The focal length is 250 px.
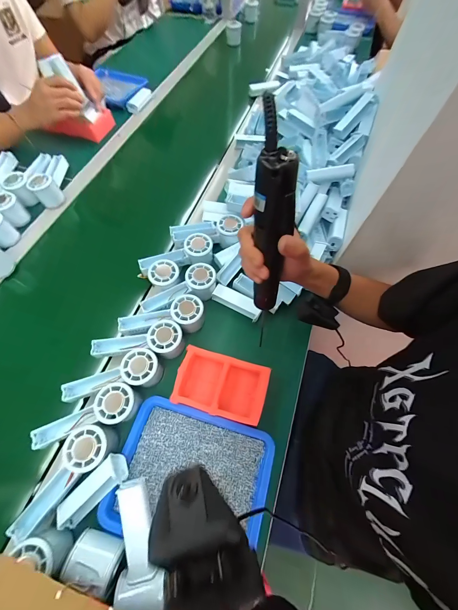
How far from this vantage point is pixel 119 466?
1.133 feet

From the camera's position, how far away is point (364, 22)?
1154 mm

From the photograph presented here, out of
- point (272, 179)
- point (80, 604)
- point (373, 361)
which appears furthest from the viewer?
point (373, 361)

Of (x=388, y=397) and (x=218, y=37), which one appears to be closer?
(x=388, y=397)

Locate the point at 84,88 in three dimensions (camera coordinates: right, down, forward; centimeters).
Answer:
(-41.5, -62.3, 71.1)

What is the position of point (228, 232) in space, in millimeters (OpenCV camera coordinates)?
(-2, -153, 520)

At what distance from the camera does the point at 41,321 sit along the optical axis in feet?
2.428

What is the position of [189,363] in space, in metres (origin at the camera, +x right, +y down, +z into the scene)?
(-0.066, 0.099, 0.416)

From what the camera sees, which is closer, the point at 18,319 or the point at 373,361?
the point at 373,361

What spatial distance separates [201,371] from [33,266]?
1.776 feet

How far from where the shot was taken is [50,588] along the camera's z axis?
0.247 metres

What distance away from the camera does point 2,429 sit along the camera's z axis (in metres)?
0.654

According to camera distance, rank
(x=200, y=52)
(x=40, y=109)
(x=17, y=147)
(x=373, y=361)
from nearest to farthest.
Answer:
(x=373, y=361) < (x=40, y=109) < (x=17, y=147) < (x=200, y=52)

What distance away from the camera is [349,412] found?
1.452ft

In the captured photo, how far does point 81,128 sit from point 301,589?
1151 millimetres

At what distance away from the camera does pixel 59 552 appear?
0.309 metres

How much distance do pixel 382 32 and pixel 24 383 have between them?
2045 millimetres

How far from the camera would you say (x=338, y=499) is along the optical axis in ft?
1.282

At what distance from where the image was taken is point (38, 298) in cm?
73.2

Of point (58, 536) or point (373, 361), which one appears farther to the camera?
point (373, 361)

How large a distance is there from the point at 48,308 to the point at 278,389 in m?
0.718

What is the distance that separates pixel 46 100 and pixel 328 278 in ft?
2.787

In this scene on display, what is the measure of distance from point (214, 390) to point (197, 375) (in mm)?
40
